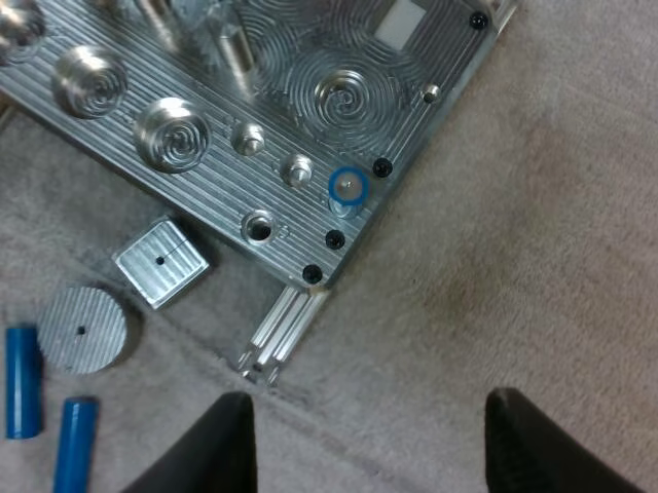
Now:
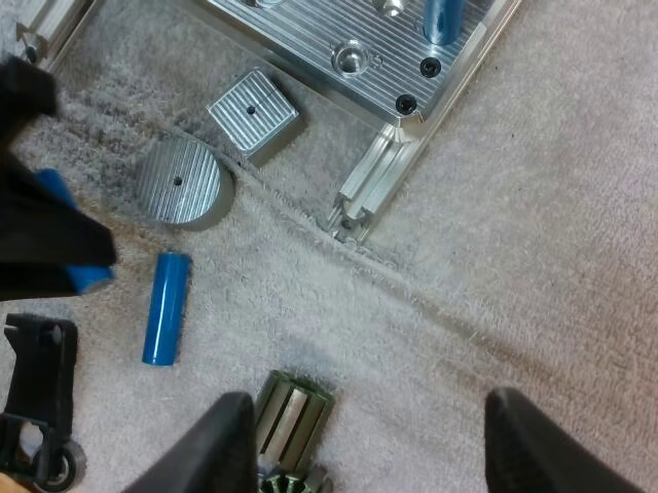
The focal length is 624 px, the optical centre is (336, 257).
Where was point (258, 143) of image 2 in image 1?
[167, 293]
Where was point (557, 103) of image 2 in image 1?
[454, 250]
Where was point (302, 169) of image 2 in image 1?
[213, 309]
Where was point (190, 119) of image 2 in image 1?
[97, 256]
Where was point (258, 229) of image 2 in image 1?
[168, 369]
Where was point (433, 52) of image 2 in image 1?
[337, 225]
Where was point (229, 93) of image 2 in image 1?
[138, 243]
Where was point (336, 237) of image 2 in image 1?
[248, 377]
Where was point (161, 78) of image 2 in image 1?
[66, 213]
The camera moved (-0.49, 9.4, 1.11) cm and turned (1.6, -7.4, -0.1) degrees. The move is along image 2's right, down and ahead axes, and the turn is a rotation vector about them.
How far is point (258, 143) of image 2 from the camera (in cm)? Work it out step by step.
Same point in image 1: (167, 293)
Lens distortion: small
Without the rotation = (167, 293) rotated by (-1.6, 7.4, 0.1) degrees = (251, 309)
Parallax in y = 309 - 143 = 166 px
Pixels from centre = 309 - 257 = 52 px
Depth = (focal length * move down - pixels from centre * move ahead) / parallax = (624 * 9.4 - 52 * 1.11) / 166 = (5865.6 - 57.72) / 166 = 5807.88 / 166 = 35.0 cm
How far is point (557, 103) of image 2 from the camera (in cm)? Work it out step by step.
Same point in image 1: (454, 250)
Lens distortion: small
Without the rotation = (454, 250) rotated by (-1.6, 7.4, 0.1) degrees = (540, 268)
Parallax in y = 268 - 103 = 165 px
Pixels from centre = 268 - 257 = 11 px
Depth = (focal length * move down - pixels from centre * move ahead) / parallax = (624 * 9.4 - 11 * 1.11) / 165 = (5865.6 - 12.21) / 165 = 5853.39 / 165 = 35.5 cm
